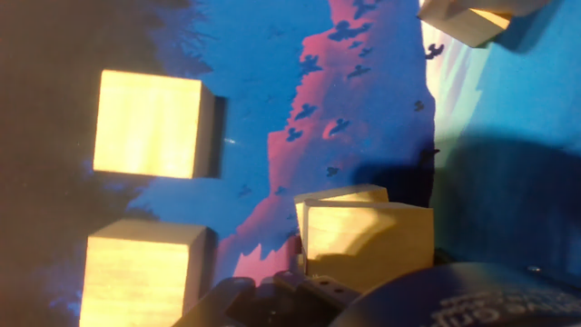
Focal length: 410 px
- Who's farther from the camera here, the spot at pixel <142, 144> or the spot at pixel <253, 158>?
- The spot at pixel <253, 158>.
